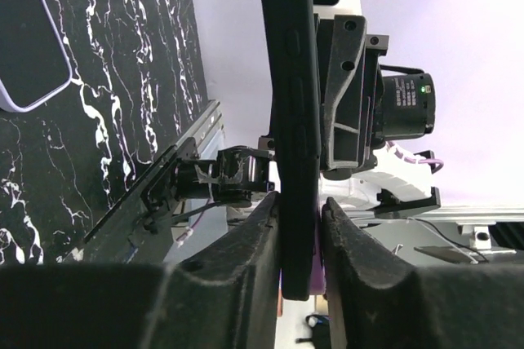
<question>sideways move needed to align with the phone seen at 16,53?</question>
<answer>Left by 8.2 in.</answer>
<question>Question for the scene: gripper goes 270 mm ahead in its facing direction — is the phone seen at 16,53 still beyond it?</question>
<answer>No.</answer>
